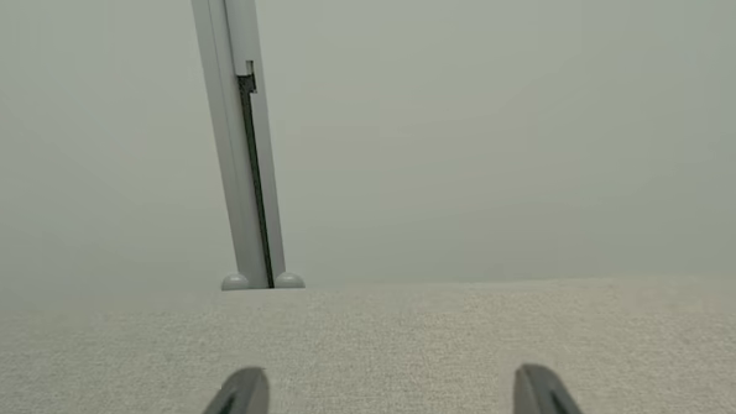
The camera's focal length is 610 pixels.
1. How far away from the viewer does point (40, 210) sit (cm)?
80.7
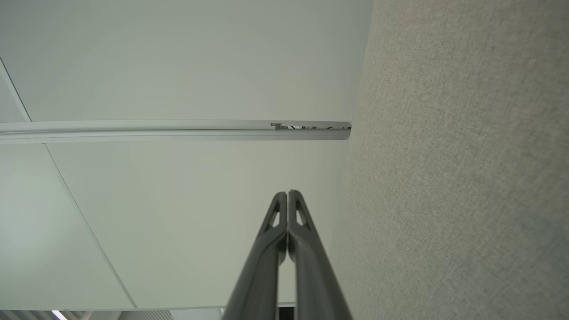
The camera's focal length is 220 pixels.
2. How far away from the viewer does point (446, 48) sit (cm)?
16.7
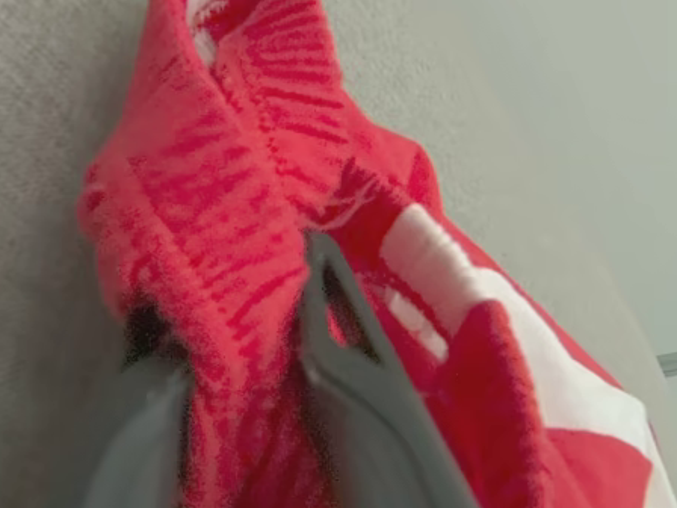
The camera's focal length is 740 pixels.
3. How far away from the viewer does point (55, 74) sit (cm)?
12.6
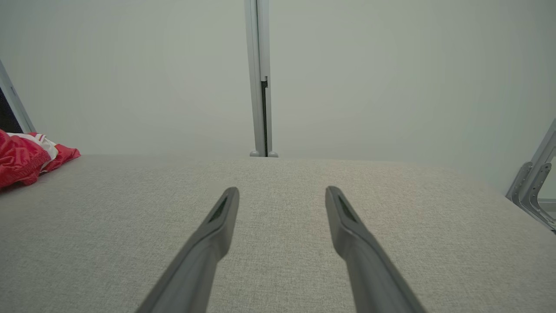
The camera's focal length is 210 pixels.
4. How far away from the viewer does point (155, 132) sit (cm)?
84.3
